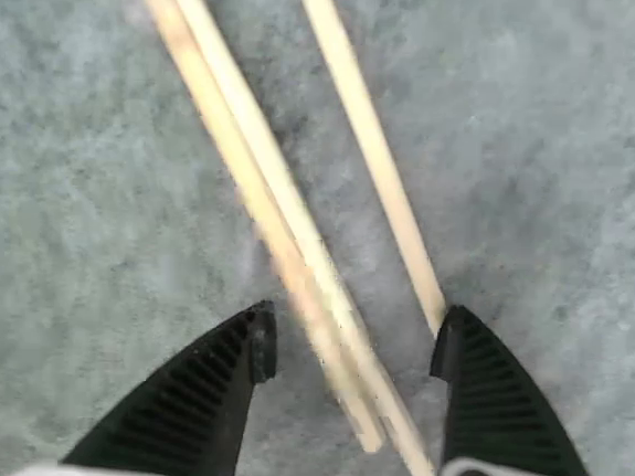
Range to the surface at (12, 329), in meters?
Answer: about 0.141 m
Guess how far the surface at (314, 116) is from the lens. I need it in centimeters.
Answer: about 12.4 cm
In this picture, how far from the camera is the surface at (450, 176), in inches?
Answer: about 5.3 in
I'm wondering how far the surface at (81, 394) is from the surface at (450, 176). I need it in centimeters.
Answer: about 12.8 cm
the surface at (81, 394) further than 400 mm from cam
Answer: nope
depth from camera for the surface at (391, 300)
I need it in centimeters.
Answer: about 15.3 cm
